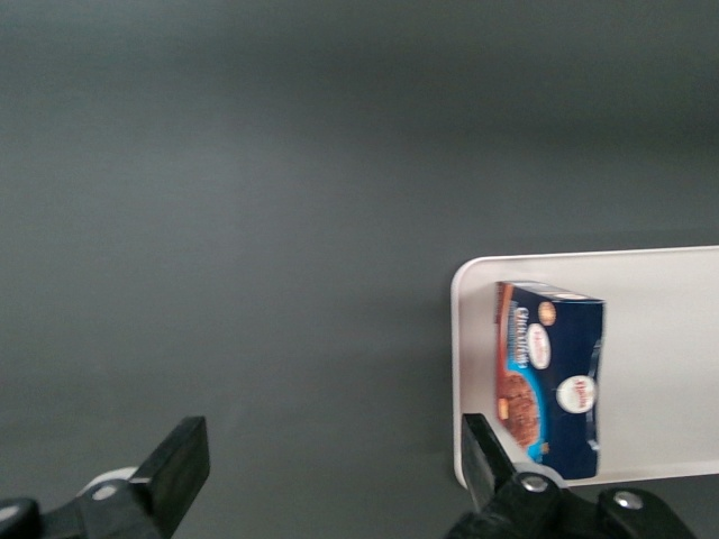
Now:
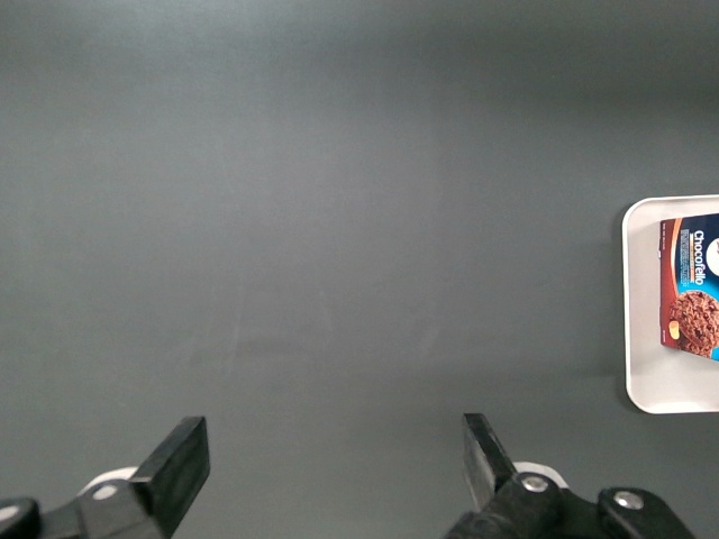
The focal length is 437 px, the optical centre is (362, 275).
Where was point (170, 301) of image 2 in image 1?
out of view
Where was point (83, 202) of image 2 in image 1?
out of view
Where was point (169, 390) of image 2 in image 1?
out of view
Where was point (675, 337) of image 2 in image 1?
[504, 417]
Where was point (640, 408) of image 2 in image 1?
hidden
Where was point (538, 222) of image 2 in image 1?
[361, 284]
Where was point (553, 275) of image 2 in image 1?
[377, 344]
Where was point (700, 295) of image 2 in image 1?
[521, 381]
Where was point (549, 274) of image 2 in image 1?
[374, 343]
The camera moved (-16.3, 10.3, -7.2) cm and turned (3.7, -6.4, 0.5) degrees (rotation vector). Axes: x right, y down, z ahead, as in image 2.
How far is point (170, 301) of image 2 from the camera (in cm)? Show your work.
Same point in image 1: out of view, so can't triangulate
Depth ≈ 53.4 cm
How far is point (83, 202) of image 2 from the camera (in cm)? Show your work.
Same point in image 1: out of view, so can't triangulate
Depth ≈ 53.1 cm
